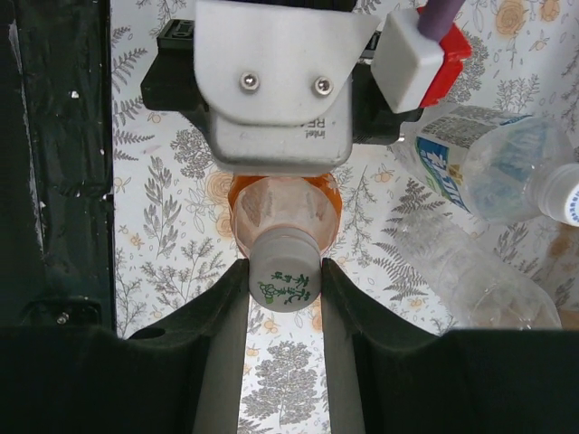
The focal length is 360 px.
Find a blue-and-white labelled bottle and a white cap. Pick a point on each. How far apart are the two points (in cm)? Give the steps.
Blue-and-white labelled bottle: pixel (476, 167), depth ≈ 22.2 cm
White cap: pixel (282, 282), depth ≈ 13.1 cm
Difference across the image ≈ 13.3 cm
Depth difference = 22.2 - 13.1 = 9.1 cm
Straight-line distance = √(difference across the image² + depth difference²) = √(13.3² + 9.1²) = 16.1 cm
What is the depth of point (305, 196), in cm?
15.6
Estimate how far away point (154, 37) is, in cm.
29.6
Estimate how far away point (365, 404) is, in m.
0.056
